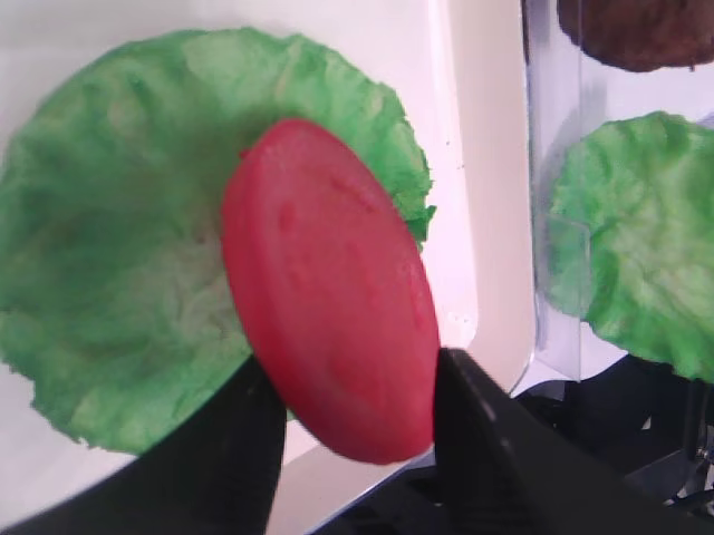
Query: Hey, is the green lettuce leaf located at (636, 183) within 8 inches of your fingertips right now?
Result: yes
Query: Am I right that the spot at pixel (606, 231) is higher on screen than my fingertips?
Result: yes
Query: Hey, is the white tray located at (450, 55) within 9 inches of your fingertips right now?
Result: yes
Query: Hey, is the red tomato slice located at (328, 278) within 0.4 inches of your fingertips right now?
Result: no
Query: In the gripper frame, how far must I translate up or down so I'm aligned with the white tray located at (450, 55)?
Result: 2.4 inches up
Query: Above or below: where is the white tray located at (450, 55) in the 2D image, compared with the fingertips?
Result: above
